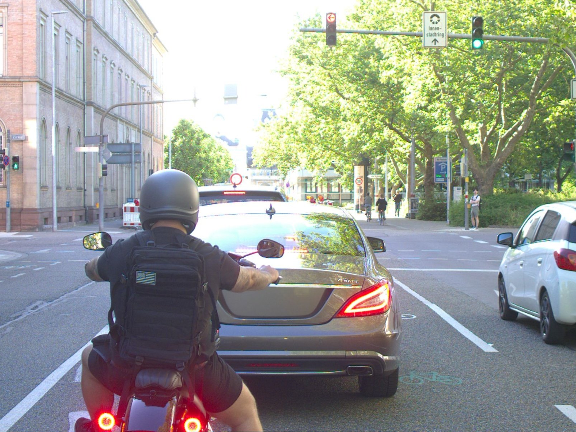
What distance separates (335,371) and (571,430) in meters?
1.57

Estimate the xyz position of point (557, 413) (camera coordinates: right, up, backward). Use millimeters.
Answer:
(1890, -1378, -8674)

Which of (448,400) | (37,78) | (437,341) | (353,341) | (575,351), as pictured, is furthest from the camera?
(37,78)

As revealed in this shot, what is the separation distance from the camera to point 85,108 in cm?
5752

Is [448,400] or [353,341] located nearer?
[353,341]

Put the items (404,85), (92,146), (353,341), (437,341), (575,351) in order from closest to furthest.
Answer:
(353,341)
(575,351)
(437,341)
(92,146)
(404,85)

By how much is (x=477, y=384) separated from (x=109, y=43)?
56.0 m

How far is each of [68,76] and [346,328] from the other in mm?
47275

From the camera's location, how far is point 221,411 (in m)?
5.21

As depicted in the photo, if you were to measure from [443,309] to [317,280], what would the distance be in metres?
8.33

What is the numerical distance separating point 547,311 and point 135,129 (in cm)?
6240

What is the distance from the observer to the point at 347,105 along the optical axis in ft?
250

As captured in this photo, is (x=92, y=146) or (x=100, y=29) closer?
(x=92, y=146)

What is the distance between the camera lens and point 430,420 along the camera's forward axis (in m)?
8.39

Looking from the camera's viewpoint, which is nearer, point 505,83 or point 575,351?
point 575,351

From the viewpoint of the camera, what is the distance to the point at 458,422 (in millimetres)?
8313

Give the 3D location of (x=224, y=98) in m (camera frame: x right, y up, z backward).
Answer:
(-2.68, 4.92, -51.82)

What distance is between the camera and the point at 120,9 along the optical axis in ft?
223

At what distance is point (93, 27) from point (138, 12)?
53.0ft

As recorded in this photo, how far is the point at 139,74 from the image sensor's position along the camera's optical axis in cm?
7560

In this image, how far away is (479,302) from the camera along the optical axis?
17.4 metres

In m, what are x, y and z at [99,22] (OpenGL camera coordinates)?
(-9.28, 9.49, -60.65)

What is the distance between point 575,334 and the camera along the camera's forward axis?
11.8m
